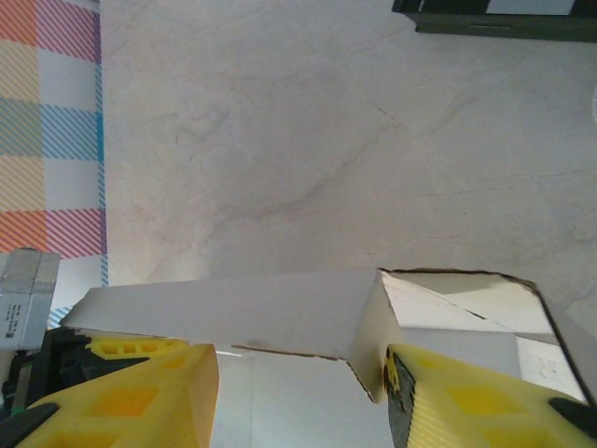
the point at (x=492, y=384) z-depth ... 6.9cm
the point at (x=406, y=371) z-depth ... 7.6cm
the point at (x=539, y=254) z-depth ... 23.0cm
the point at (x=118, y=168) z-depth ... 58.6cm
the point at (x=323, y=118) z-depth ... 32.8cm
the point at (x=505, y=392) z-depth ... 6.7cm
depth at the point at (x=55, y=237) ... 62.6cm
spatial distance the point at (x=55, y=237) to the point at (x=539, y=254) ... 69.1cm
